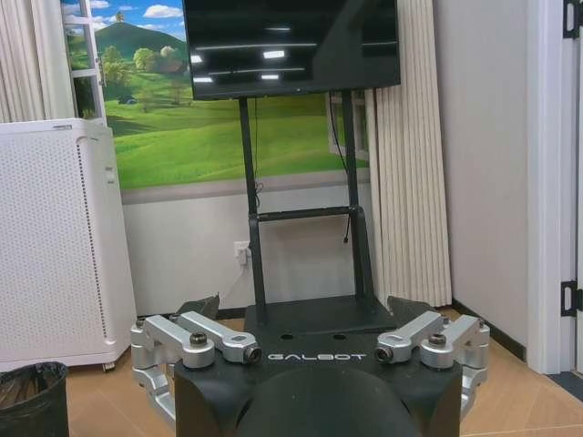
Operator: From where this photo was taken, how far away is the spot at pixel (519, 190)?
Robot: 130.1 centimeters
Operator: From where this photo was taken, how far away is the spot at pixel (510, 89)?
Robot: 129.8 centimeters
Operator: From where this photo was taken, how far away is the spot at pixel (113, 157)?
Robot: 165.0 centimeters
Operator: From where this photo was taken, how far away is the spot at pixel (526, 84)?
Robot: 121.6 centimeters
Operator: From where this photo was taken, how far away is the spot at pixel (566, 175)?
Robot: 116.6 centimeters
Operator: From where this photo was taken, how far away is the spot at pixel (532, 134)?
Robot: 119.4 centimeters
